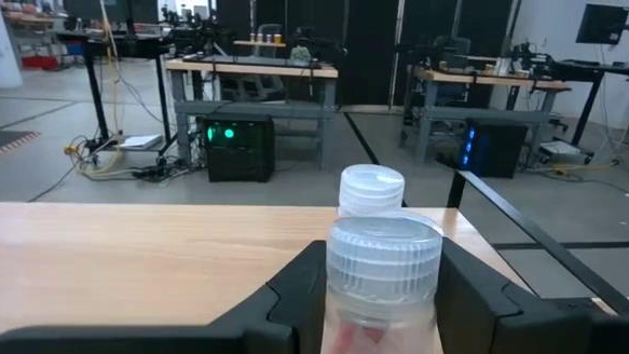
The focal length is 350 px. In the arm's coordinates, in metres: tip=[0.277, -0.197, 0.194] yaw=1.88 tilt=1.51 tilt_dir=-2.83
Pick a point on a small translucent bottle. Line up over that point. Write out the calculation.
Small translucent bottle: at (382, 248)
Going straight down, the gripper lands at: (370, 258)
Error right in the picture ≈ 0.000 m
Error up in the picture ≈ -0.016 m, after correcting for the viewing angle (in raw pixels, the point is above the landing spot)
Picture right, in the arm's axes = (cos(yaw), sin(yaw)) = (cos(1.88), sin(1.88)) = (-0.304, 0.953)
Picture up, in the arm's axes = (-sin(yaw), cos(yaw)) = (-0.953, -0.304)
Move = error right × picture right + error up × picture up = 0.000 × (-0.304, 0.953) + (-0.016) × (-0.953, -0.304) = (0.015, 0.005) m
Target = tip + move = (0.277, -0.197) + (0.015, 0.005) = (0.292, -0.192) m
Distance to move = √(0.015² + 0.005²) = 0.016 m
Already lined up (within 0.02 m)? 0.016 < 0.02, so yes
